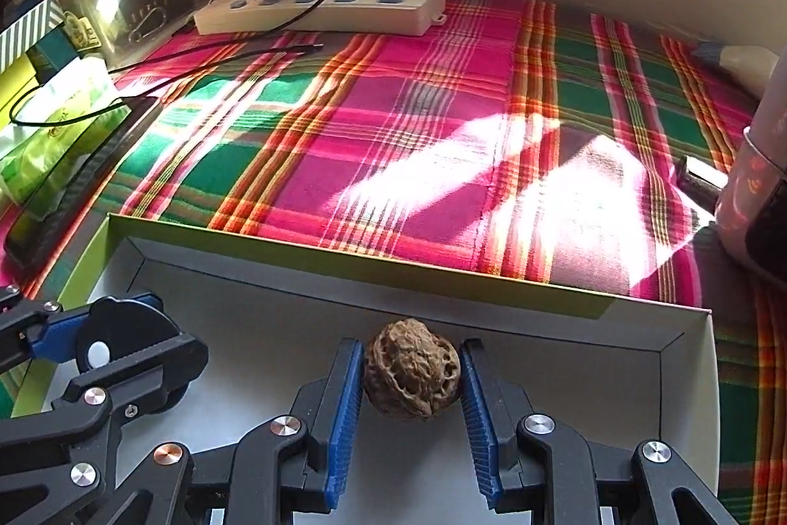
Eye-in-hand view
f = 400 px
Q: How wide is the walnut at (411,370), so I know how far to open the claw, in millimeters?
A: 27 millimeters
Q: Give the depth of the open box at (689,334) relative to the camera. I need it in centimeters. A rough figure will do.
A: 11 centimeters.
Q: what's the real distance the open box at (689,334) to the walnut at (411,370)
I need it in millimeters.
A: I'd say 94 millimeters.
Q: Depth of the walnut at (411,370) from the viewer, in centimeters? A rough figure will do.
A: 10 centimeters.
